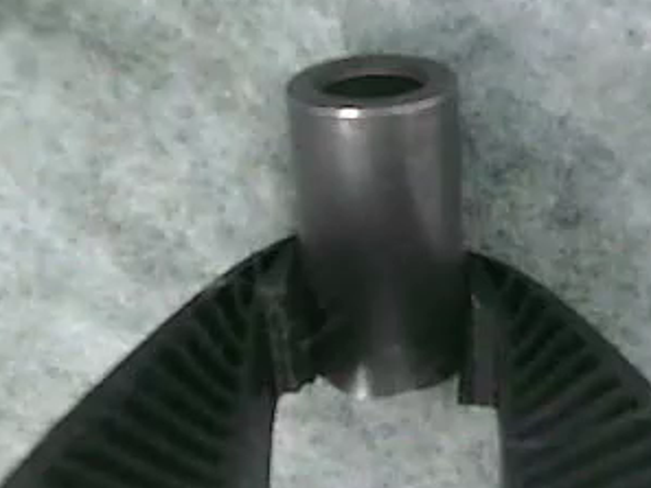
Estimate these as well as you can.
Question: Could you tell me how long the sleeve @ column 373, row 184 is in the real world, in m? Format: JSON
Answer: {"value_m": 0.038}

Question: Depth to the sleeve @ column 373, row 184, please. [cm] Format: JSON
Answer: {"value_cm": 10.2}

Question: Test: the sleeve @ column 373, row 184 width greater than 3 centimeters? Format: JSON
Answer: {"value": false}

